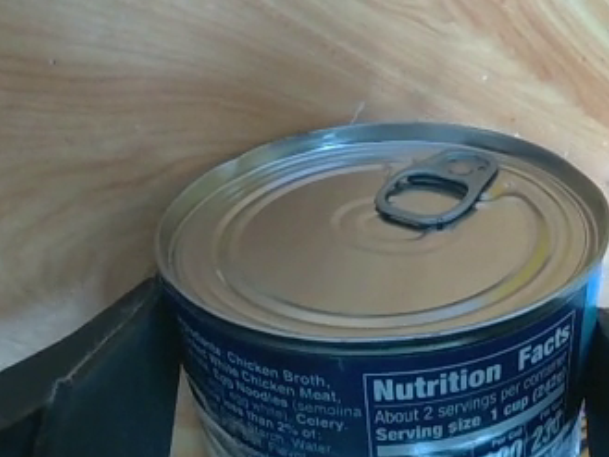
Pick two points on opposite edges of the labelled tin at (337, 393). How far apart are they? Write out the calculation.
Actual size: about 6.7 cm
Edges: (193, 393), (574, 393)
Apparent size = 574 - 193 = 381 px
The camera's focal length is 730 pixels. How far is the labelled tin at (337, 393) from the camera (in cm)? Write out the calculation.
Depth = focal length * actual size / apparent size = 730 * 6.7 / 381 = 12.8 cm
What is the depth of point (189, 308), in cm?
11.8
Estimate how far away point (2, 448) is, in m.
0.072
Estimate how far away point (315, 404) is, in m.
0.109
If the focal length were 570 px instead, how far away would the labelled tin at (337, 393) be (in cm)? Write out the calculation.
Depth = focal length * actual size / apparent size = 570 * 6.7 / 381 = 10.0 cm
